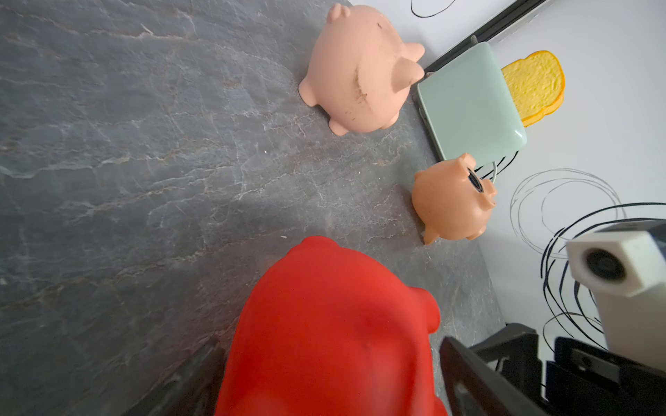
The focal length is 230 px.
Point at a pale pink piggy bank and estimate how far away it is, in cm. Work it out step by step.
Pixel: (364, 70)
Opposite edges: (314, 46), (404, 101)
Size in the image = √((404 - 314)² + (101 - 46)²) = 105 px
Actual size ≈ 10.5 cm
Distance from the camera = focal length × actual size / size in the image = 230 × 10.5 / 105 = 23.0 cm
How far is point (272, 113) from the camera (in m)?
0.22
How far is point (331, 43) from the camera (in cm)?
22.0
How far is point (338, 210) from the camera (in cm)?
25.2
